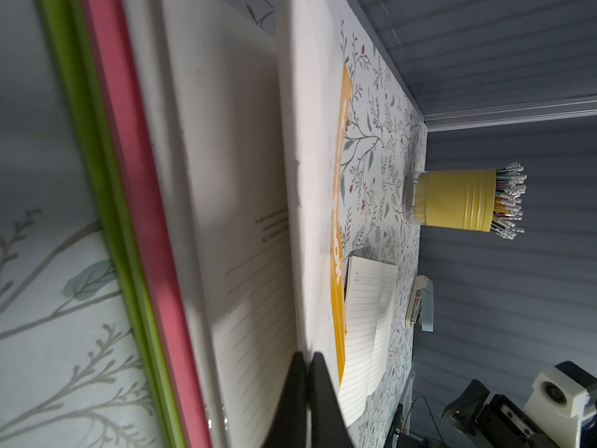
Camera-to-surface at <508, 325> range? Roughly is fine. About 70cm
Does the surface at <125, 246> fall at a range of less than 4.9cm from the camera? No
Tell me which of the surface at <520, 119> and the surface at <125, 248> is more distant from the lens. The surface at <520, 119>
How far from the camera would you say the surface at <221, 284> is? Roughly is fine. About 10cm
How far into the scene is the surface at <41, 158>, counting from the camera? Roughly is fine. About 8cm
